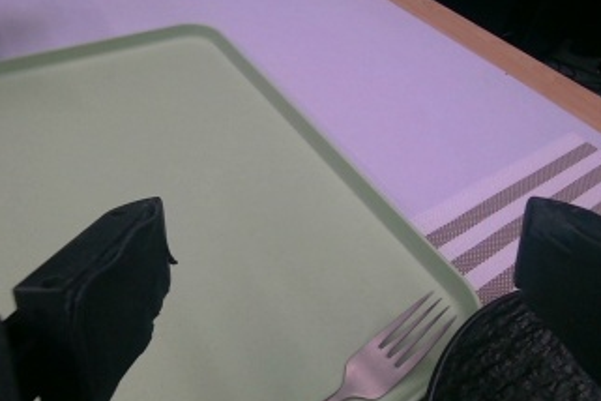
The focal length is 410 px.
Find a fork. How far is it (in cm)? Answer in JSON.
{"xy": [386, 353], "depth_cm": 20.9}
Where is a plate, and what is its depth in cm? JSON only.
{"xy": [508, 375], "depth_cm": 19.5}
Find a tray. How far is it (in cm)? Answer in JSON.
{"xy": [49, 135], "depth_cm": 29.4}
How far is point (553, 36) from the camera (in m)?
1.67
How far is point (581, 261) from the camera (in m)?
0.07
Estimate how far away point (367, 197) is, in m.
0.27
